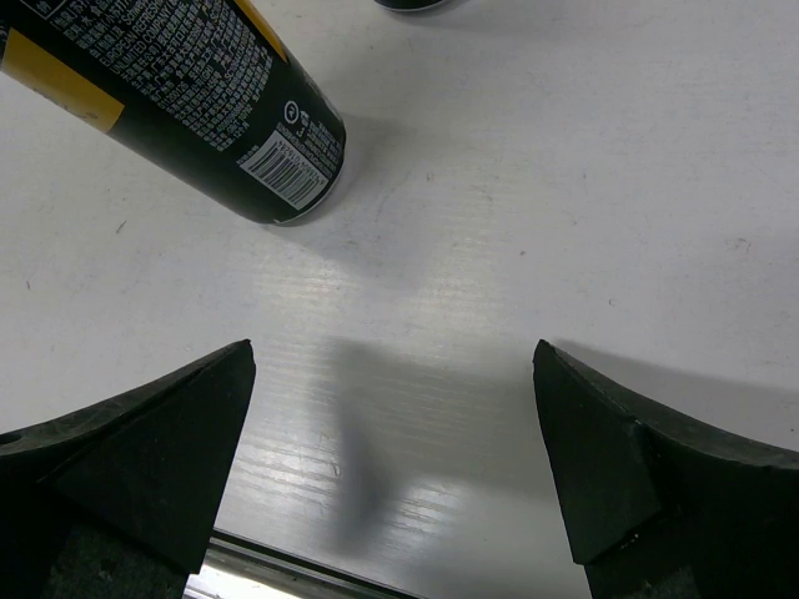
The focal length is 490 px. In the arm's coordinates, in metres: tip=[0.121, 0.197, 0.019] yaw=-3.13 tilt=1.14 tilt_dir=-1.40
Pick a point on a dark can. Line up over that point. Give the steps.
Dark can: at (190, 81)
Going straight down, the gripper lands at: (412, 363)
Error right in the image: about -0.033 m
Error up in the image: about 0.065 m
Image right, in the arm's axes = (cos(yaw), sin(yaw)) = (cos(-3.13), sin(-3.13)) = (-1.000, -0.012)
Image up, in the arm's axes = (-sin(yaw), cos(yaw)) = (0.012, -1.000)
Move = error right * image right + error up * image up = -0.033 * (-1.000, -0.012) + 0.065 * (0.012, -1.000) = (0.034, -0.065) m
Goal = tip + move = (0.121, 0.197) + (0.034, -0.065) = (0.155, 0.132) m
Distance to move = sqrt(0.034^2 + (-0.065)^2) = 0.073 m
Lined up before moving (within 0.02 m)? 0.073 >= 0.02, so no
